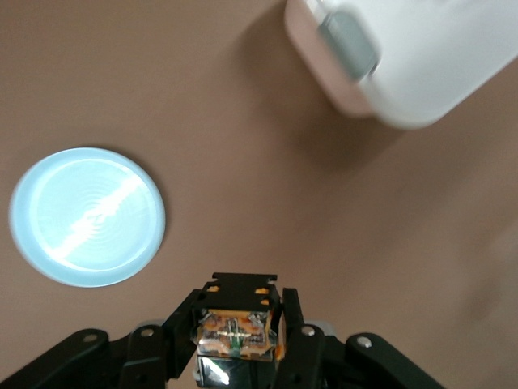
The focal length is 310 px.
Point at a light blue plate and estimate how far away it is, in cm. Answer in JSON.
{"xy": [87, 215], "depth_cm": 41.5}
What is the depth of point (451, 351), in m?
0.56
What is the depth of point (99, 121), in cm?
40.9
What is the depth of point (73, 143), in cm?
40.6
